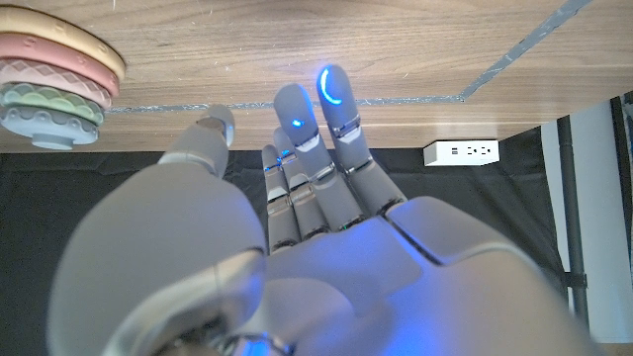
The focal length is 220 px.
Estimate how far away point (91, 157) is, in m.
0.640
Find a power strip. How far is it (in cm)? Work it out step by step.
Pixel: (447, 152)
Opposite edges: (461, 140), (461, 165)
Span in the image = 165 - 140 = 25 px
Physical span ~ 6.0 cm
Distance = focal length * physical span / span in the image = 220 * 6.0 / 25 = 52.8 cm
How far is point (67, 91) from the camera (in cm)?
19.9
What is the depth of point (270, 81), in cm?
28.1
